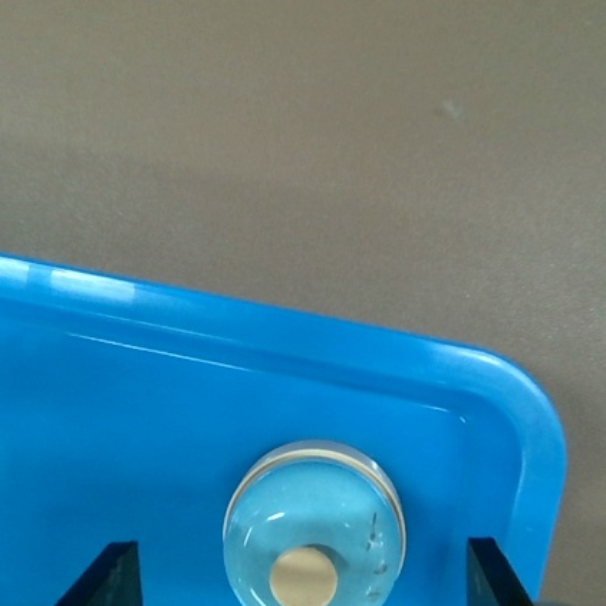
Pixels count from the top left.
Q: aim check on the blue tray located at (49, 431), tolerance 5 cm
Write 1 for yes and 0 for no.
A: 0
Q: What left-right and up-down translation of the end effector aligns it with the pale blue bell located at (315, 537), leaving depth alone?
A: 0.4 cm to the right, 0.2 cm up
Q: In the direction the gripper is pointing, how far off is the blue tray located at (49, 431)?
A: 4.7 cm
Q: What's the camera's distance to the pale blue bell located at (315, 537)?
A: 16.6 cm
